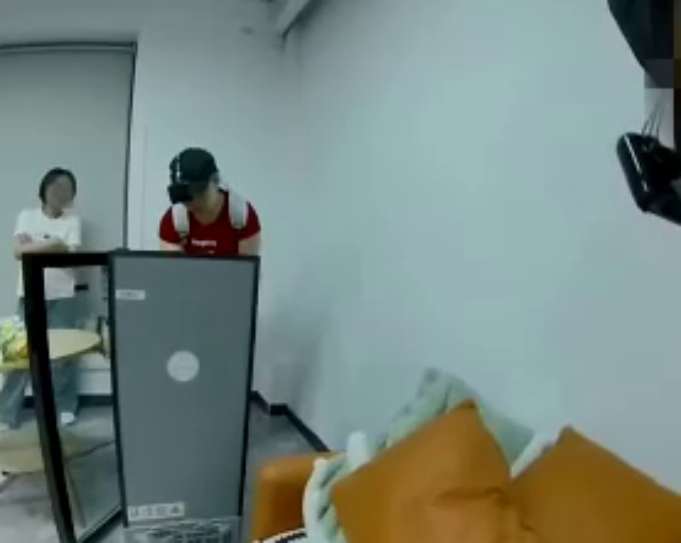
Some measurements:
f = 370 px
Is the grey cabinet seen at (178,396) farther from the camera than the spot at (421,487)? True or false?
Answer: True
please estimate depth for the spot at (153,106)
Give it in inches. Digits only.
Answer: 77.9
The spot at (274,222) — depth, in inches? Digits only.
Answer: 90.1
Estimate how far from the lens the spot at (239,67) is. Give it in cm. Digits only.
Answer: 221.4
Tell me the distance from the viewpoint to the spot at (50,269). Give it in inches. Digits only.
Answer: 29.9
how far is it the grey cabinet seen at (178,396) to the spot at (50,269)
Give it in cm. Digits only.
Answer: 47.5
